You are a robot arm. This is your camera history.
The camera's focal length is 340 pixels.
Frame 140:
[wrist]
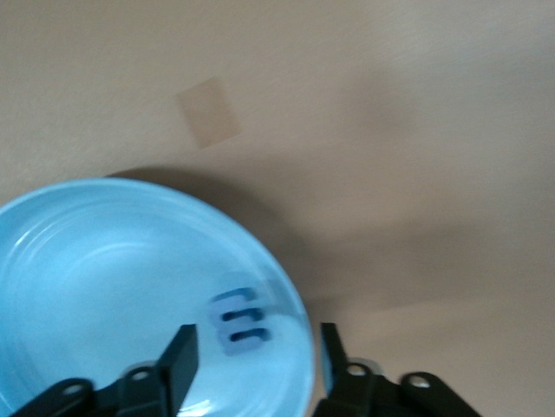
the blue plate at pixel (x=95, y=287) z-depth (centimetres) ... 19.1
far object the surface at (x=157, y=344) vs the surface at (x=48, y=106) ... surface at (x=157, y=344)
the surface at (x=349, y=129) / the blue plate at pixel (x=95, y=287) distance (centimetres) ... 16.6
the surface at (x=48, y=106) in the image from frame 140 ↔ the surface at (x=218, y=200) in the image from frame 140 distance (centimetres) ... 10.1
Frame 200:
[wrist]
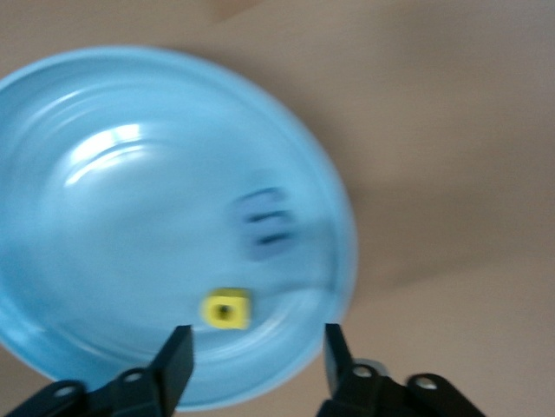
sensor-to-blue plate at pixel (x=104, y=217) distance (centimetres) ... 17.7
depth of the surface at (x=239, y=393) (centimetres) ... 19.9
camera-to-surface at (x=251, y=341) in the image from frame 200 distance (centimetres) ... 20.2
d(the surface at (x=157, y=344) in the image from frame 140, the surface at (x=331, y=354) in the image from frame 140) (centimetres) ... 12.0
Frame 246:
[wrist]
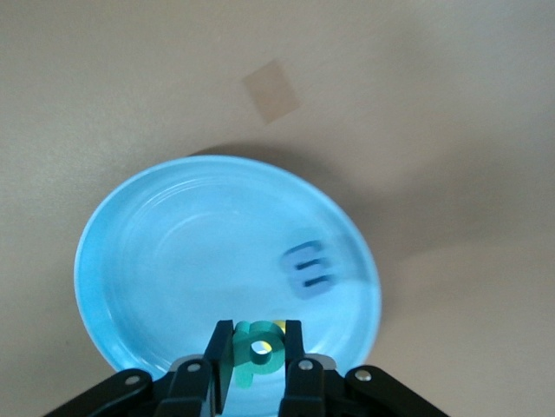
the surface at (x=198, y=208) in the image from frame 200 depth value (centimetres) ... 17.6
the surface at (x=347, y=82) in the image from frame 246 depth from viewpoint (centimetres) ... 19.2
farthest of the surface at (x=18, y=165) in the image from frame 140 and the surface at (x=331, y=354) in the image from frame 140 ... surface at (x=18, y=165) in the image from frame 140
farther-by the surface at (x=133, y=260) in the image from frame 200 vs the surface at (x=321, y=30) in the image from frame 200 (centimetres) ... 3.6
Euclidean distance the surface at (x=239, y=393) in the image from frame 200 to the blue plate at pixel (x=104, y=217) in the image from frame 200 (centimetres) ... 12.8
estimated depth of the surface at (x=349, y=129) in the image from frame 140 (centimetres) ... 17.0
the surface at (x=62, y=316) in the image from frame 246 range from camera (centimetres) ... 26.1
